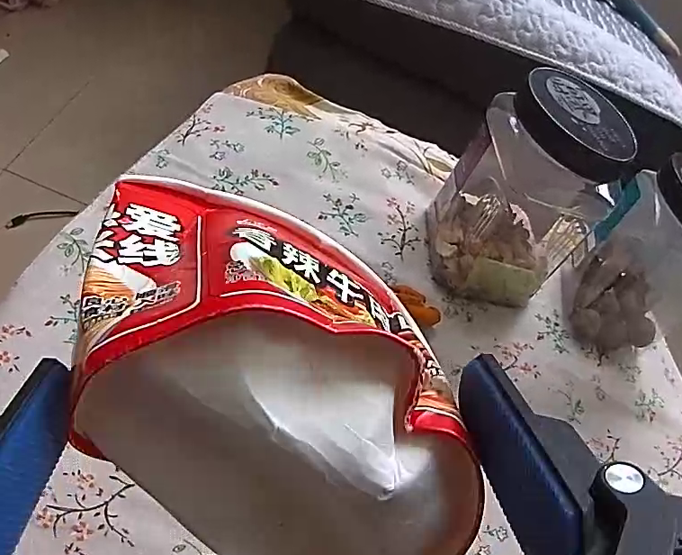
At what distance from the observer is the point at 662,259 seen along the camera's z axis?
1.199 feet

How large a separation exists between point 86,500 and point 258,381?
0.725 feet

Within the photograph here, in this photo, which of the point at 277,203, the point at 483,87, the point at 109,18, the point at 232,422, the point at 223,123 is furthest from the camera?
the point at 109,18

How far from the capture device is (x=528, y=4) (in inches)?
22.08

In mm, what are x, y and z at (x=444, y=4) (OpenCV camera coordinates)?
(122, -297, 556)

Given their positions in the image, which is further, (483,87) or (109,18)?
(109,18)

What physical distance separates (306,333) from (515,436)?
0.043 metres

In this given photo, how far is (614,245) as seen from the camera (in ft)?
1.341

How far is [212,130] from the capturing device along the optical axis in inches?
17.48

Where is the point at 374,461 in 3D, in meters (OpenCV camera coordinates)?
(0.007, 0.034, 0.098)

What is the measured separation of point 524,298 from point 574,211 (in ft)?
0.328

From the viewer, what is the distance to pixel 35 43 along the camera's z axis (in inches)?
32.58

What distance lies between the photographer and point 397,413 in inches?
4.12

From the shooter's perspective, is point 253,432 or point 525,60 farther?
point 525,60

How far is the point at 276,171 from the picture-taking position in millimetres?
435

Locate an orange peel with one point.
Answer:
(413, 305)

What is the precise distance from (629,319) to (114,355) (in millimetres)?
430

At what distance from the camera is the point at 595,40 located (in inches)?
22.27

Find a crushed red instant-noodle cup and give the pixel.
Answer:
(271, 391)
